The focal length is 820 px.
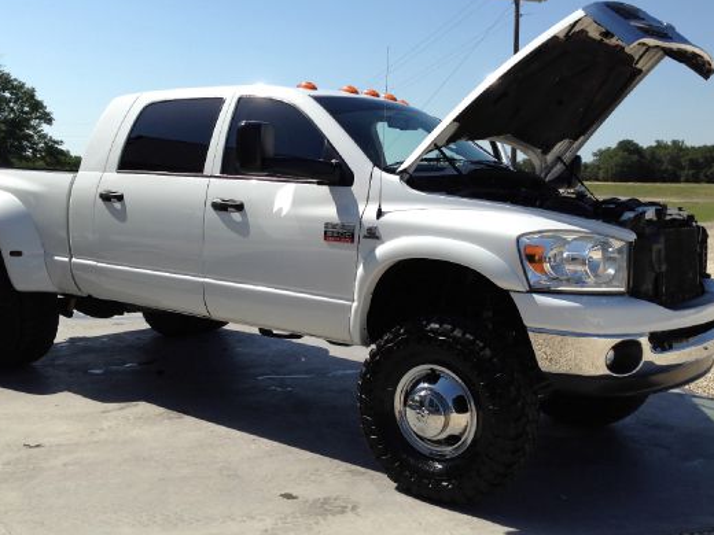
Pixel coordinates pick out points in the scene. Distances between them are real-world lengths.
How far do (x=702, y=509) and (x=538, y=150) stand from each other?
216cm

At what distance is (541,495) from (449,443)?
57 cm

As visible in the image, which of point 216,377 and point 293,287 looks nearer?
point 293,287

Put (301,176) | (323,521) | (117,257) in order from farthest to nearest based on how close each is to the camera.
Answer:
(117,257), (301,176), (323,521)

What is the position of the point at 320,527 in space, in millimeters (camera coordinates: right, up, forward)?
(-153, -1095, 3458)

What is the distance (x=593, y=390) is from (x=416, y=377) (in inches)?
31.4

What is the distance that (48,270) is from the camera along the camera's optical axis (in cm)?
545

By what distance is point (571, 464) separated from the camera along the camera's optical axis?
437cm

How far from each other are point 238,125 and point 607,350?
236cm

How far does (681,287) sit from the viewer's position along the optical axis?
150 inches

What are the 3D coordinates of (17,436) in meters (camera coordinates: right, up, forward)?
(-1.88, -0.94, 4.52)

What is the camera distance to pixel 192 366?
630cm

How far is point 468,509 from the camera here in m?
3.69

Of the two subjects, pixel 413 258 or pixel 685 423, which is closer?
pixel 413 258

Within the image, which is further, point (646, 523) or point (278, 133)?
point (278, 133)

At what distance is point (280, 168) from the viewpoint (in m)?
4.24

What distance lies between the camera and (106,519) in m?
3.47

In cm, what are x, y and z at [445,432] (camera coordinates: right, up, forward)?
(40, -74, 369)

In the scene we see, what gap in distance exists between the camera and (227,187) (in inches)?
177

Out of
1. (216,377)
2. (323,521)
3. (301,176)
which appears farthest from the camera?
(216,377)

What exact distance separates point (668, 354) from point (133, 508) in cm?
241

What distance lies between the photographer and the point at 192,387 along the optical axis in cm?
571

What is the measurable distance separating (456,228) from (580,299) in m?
0.62
